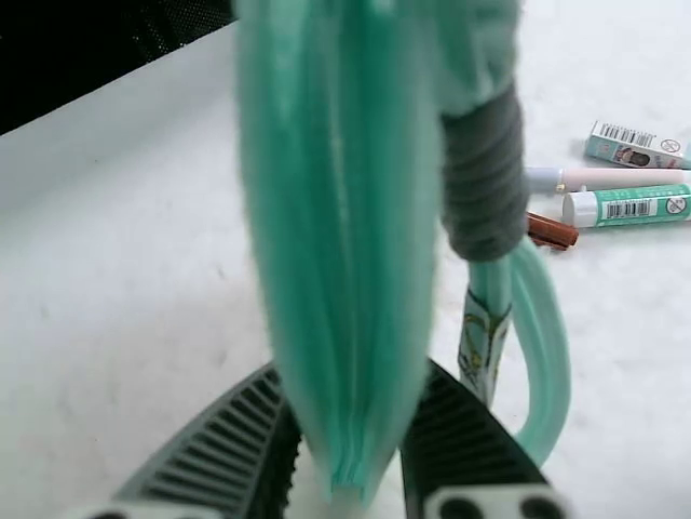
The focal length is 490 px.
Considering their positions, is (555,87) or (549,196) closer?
(549,196)

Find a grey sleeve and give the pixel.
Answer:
[485,184]

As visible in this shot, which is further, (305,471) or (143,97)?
(143,97)

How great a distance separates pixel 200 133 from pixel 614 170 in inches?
10.92

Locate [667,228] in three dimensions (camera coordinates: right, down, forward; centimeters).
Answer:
(17.6, -1.8, 26.7)

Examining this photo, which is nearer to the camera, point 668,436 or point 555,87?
point 668,436

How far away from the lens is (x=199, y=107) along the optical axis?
378mm

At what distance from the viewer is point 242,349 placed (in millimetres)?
262

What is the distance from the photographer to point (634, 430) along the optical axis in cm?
21.5

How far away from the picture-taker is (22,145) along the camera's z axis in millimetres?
381

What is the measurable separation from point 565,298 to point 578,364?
0.04m

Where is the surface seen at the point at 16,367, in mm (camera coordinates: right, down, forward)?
(-185, 59, 276)

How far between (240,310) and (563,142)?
0.741 ft

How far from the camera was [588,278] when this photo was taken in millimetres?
258

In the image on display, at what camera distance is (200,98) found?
383 millimetres

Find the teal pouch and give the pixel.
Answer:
(336, 216)

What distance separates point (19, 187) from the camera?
0.36 meters

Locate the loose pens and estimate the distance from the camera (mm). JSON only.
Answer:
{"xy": [605, 178], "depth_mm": 280}

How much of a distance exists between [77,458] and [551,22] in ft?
1.40

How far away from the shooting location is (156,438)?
9.52 inches
